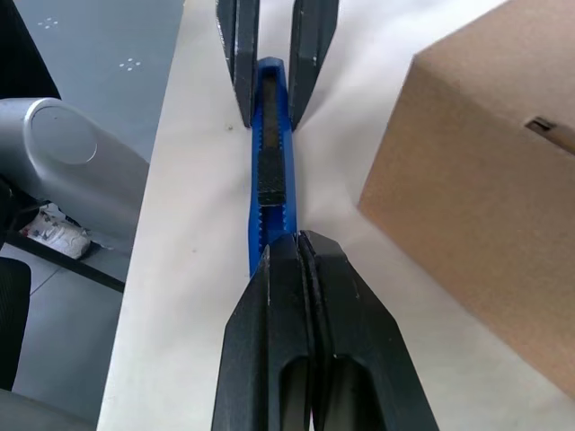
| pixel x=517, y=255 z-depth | 77 mm |
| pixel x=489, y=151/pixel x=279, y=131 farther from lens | pixel x=279, y=131 |
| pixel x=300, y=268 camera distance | 71 mm |
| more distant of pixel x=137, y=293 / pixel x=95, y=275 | pixel x=95, y=275 |
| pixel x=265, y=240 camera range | 108 mm |
